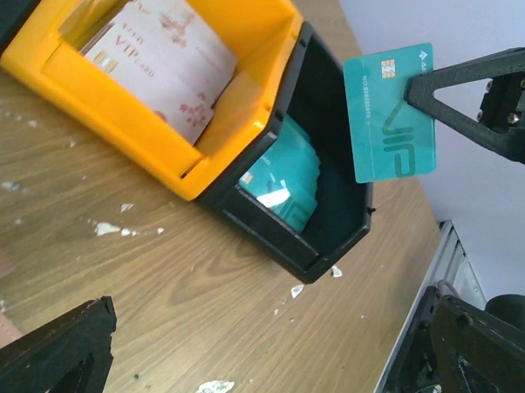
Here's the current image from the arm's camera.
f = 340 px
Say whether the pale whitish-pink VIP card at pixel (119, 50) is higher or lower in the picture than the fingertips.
In the picture, the pale whitish-pink VIP card at pixel (119, 50) appears higher than the fingertips.
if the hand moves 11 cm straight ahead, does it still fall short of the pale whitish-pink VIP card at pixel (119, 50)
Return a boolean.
True
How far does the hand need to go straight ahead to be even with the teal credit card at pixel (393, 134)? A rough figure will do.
Close to 16 cm.
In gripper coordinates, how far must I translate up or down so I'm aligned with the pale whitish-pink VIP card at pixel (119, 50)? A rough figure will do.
It's 6 cm up in the gripper's frame.
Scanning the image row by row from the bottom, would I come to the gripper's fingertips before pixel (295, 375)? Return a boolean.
False.
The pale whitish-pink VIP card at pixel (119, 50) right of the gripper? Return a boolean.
False
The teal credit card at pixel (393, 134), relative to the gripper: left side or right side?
The teal credit card at pixel (393, 134)? right.
